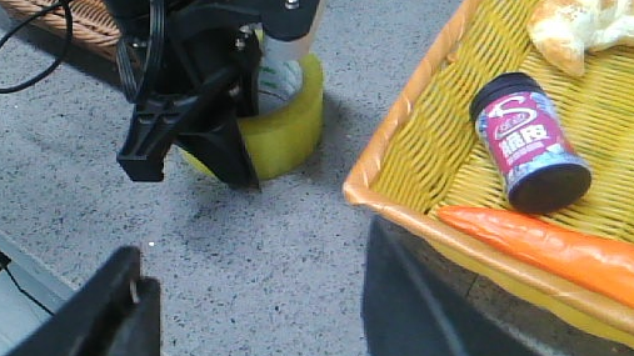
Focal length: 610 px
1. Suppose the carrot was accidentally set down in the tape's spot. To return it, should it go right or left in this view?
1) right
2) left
1
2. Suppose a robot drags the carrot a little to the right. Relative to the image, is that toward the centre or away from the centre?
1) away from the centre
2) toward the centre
1
